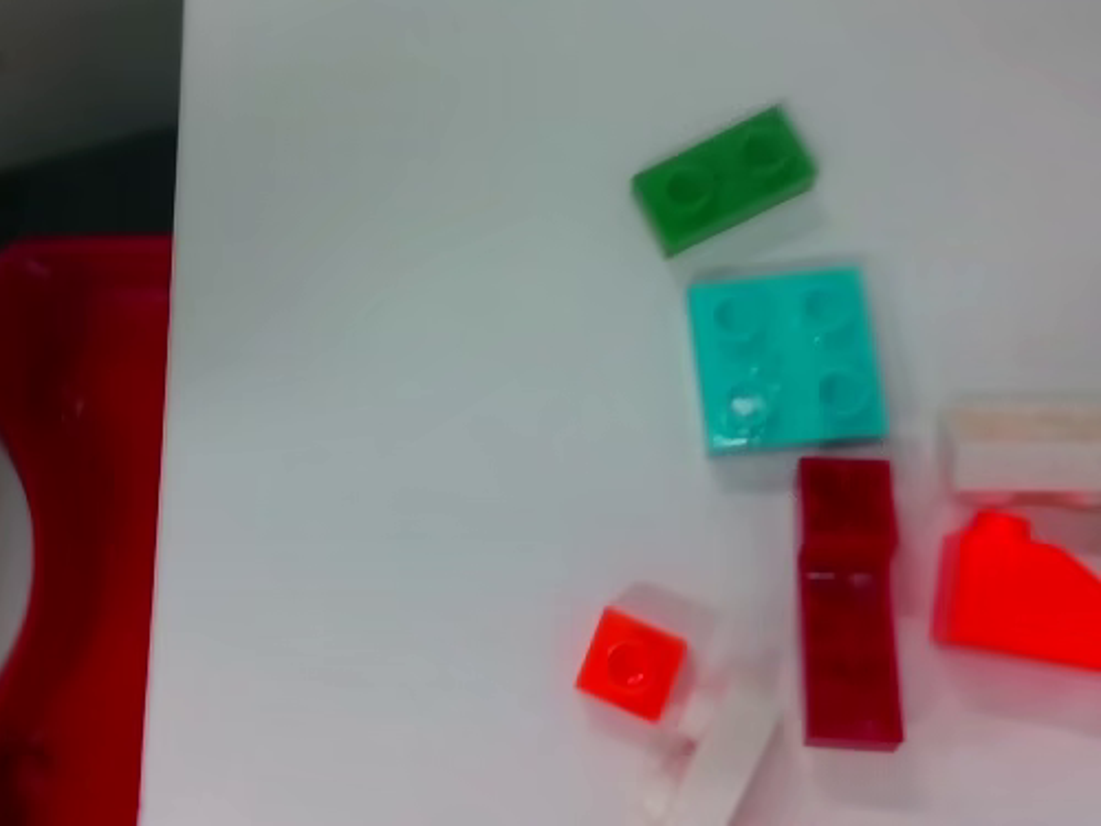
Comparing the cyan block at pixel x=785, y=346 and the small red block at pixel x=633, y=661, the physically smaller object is the small red block.
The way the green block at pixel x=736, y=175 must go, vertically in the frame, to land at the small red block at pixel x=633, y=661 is down.
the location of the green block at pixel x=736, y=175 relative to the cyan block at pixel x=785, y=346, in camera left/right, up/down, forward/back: 0.6cm left, 3.2cm up and 1.0cm forward
